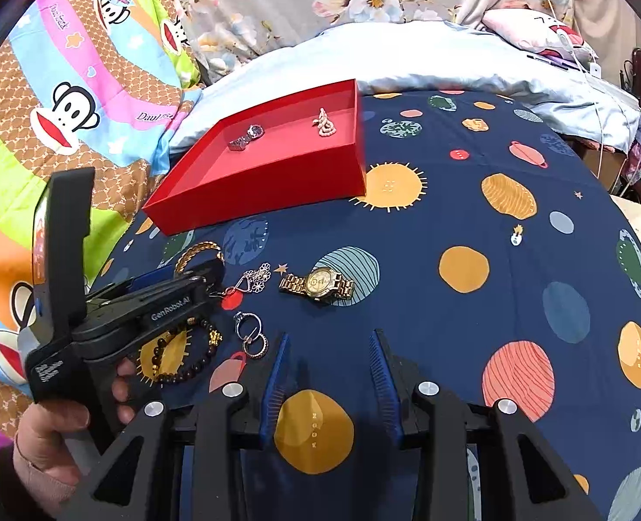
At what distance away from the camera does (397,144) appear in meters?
0.265

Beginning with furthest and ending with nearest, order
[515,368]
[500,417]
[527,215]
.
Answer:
[527,215], [515,368], [500,417]

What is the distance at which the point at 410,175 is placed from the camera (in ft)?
0.740

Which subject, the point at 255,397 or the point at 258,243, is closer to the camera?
the point at 255,397

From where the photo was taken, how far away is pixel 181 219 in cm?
26.3

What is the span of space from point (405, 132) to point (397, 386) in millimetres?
287

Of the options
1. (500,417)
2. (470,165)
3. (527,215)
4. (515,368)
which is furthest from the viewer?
(470,165)

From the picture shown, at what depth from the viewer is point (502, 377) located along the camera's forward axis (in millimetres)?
108

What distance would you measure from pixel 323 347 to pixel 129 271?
278 millimetres

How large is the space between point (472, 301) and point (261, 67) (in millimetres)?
1052

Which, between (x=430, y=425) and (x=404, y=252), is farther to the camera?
(x=404, y=252)

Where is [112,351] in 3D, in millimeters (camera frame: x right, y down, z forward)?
(-105, 44, 100)

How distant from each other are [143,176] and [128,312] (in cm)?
44.3

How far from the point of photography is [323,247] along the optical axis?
0.202m

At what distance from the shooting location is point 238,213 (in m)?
0.251

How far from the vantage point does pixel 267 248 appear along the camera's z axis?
21.9 centimetres

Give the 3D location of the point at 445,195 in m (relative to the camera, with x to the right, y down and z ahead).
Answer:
(0.101, -0.054, 0.199)

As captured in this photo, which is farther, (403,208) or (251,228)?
(251,228)

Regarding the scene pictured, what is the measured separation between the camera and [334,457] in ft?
0.364

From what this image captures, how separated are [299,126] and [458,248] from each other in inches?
12.21

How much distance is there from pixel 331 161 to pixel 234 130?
304 millimetres

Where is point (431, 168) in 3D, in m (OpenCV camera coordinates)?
(0.102, -0.086, 0.225)

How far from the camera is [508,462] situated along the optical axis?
0.134ft
